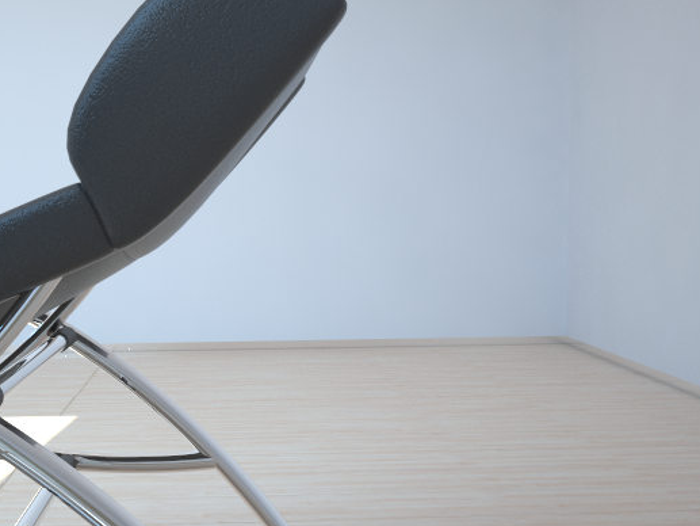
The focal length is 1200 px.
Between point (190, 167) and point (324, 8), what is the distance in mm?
201

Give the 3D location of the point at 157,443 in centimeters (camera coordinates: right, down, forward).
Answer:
(-58, 55, 358)

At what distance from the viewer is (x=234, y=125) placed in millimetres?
1186

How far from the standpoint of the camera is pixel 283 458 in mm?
3358

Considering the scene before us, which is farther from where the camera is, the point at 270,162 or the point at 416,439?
the point at 270,162

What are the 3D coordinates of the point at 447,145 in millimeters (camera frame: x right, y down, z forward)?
(486, -583, 6090)

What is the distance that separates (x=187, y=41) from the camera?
1.18 m

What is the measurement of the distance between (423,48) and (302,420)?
105 inches

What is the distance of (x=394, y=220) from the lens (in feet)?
20.0

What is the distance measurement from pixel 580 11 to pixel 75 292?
4911mm

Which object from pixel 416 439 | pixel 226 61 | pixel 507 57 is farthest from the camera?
pixel 507 57

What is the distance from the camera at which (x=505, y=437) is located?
367 cm

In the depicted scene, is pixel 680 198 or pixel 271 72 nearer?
pixel 271 72

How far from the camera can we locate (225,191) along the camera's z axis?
5.99 meters

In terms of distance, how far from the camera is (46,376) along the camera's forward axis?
508 cm

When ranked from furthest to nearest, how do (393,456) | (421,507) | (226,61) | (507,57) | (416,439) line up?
(507,57) → (416,439) → (393,456) → (421,507) → (226,61)

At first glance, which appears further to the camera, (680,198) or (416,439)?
(680,198)

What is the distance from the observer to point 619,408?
4187 mm

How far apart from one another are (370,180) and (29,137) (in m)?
1.69

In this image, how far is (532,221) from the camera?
615cm

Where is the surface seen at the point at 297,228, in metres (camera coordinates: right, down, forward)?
(-0.27, -0.17, 6.03)

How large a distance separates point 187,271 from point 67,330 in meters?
4.16

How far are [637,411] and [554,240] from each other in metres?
2.13
